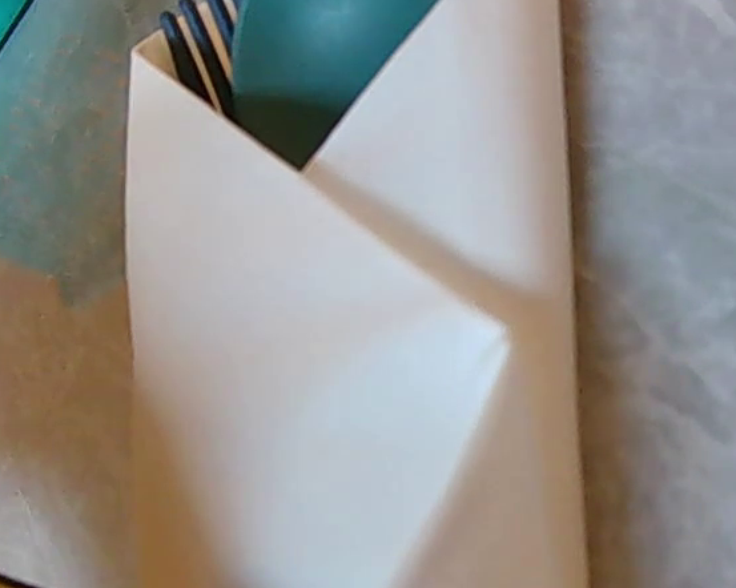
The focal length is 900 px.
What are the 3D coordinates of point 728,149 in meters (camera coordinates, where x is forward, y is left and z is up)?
(0.080, -0.034, 0.015)

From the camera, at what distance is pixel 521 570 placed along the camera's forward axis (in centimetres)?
7.7

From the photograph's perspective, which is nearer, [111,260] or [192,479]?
[192,479]

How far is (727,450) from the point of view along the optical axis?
0.076 metres

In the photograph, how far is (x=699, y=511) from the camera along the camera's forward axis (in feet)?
0.252

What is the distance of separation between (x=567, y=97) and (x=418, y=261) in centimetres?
2.6

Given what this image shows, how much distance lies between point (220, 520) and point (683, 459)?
0.055 metres

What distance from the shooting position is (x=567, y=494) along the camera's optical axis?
0.081 metres

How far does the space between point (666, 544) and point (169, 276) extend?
71 millimetres

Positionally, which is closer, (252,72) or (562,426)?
(562,426)

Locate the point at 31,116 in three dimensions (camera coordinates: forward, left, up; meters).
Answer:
(0.249, 0.102, 0.057)

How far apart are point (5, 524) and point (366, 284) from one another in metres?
0.179

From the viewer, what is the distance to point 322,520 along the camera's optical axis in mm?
93

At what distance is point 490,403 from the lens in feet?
0.262

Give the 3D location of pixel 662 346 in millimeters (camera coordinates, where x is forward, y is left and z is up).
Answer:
(83, -28, -5)

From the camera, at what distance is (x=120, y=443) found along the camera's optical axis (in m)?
0.169

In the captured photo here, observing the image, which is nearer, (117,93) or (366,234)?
(366,234)

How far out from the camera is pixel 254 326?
0.336 ft

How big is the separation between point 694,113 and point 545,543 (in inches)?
1.75

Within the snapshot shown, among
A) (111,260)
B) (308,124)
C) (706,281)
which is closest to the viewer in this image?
(706,281)

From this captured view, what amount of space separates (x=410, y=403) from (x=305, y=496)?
0.058 ft

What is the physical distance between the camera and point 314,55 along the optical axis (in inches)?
3.99

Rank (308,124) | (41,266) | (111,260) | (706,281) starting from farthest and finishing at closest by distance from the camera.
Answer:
1. (41,266)
2. (111,260)
3. (308,124)
4. (706,281)
